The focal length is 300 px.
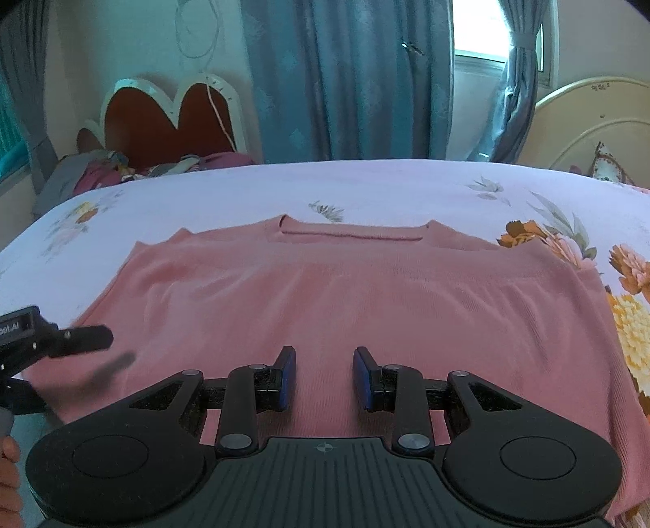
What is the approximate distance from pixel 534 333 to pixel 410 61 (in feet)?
3.812

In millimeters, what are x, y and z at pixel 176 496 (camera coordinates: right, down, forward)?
(-25, 37, 37)

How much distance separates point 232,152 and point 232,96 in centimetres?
29.7

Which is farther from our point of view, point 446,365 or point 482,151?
point 482,151

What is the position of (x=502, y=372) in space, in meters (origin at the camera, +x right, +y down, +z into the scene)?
(0.124, 0.065, 0.178)

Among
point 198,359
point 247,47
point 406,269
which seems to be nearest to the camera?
point 198,359

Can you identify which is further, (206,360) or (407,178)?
(407,178)

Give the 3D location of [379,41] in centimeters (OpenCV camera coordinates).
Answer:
(21.6, -94.2, 89.7)

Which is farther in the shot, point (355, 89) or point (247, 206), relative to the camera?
point (355, 89)

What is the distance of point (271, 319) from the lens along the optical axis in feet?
0.780

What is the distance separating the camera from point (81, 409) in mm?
154

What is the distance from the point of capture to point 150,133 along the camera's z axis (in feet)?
4.512

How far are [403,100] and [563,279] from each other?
1098 millimetres

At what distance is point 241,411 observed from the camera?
0.069 meters

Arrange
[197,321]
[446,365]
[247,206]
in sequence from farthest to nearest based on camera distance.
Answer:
[247,206]
[197,321]
[446,365]

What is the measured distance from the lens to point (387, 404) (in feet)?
0.309

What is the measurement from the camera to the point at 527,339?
0.195 meters

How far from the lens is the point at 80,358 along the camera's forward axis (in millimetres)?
208

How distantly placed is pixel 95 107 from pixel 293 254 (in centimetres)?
217.0

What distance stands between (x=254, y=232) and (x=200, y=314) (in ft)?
0.428

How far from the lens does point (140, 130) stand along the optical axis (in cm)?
137.4

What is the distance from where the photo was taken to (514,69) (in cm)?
80.6

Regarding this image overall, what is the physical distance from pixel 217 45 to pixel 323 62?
582mm
